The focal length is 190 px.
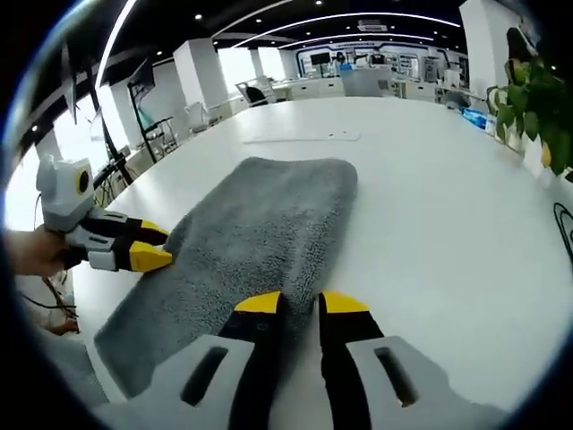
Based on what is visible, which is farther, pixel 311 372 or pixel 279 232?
pixel 279 232

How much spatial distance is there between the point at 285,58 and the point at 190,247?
24.479 ft

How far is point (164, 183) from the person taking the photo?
0.395 meters

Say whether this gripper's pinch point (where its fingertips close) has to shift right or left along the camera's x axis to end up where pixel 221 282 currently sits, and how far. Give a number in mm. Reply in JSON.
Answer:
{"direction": "left", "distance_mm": 71}

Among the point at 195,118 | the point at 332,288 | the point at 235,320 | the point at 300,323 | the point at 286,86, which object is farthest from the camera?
the point at 195,118

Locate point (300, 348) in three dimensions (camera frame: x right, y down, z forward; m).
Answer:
(0.003, 0.093, 0.103)

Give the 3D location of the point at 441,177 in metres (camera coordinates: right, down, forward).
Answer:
(0.207, -0.045, 0.209)

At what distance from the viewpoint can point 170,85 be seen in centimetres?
326.9

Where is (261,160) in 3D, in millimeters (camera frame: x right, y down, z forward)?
(-51, -73, 278)

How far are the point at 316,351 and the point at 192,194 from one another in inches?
12.19

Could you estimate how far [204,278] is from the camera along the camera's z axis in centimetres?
14.3

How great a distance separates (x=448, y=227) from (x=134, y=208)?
578 millimetres

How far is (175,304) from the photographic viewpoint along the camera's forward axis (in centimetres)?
12.5

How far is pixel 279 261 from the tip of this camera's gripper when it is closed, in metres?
0.032

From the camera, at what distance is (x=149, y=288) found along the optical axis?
0.139m

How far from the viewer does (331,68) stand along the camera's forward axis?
458.4 centimetres

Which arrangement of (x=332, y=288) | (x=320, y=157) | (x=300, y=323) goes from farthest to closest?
1. (x=320, y=157)
2. (x=332, y=288)
3. (x=300, y=323)

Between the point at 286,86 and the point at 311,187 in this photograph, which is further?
the point at 286,86

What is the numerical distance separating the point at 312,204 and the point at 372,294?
99 mm

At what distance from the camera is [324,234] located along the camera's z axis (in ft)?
0.507

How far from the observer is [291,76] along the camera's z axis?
5.676 meters

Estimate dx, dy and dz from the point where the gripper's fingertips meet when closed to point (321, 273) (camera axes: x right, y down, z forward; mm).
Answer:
(8, -8, 8)

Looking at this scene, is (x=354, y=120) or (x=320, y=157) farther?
(x=354, y=120)

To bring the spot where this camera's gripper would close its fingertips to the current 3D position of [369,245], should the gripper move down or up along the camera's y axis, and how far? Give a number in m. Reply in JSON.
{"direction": "up", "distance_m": 0.023}

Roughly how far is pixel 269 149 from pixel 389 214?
28.3 cm

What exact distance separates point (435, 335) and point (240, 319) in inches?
5.17

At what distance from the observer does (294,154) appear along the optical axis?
33.5 cm
